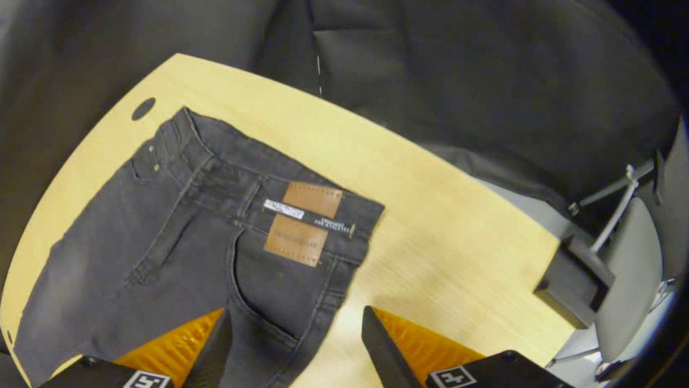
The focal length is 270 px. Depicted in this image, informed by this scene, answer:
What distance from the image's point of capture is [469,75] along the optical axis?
23.91 inches

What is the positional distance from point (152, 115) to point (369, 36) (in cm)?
60.8

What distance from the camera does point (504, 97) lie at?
59.9cm

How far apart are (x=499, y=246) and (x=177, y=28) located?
0.68m

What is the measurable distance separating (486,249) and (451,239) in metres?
0.03

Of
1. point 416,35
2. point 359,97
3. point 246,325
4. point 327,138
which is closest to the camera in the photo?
point 246,325

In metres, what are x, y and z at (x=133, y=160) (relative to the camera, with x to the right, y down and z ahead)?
(-0.280, -0.056, 0.277)

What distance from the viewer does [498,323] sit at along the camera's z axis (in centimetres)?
14.9

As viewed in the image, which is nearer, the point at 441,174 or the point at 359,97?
the point at 441,174

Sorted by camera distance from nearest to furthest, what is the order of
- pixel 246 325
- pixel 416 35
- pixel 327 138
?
1. pixel 246 325
2. pixel 327 138
3. pixel 416 35

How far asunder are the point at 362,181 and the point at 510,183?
87.9cm

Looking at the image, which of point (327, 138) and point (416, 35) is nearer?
point (327, 138)

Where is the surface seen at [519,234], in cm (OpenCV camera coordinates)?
(13.8, 3.3, 17.5)

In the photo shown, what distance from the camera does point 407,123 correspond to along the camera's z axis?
0.88 meters

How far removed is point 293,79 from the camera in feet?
2.53

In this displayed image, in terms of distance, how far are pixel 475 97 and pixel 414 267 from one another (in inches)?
27.20

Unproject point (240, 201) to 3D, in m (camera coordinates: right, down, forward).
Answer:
(-0.091, 0.007, 0.223)

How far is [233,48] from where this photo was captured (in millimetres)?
520

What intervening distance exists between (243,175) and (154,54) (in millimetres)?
477

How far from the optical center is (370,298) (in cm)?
17.2

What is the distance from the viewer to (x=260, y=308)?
18.0cm

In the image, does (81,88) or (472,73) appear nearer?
(81,88)

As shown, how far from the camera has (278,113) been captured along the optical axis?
0.876 ft
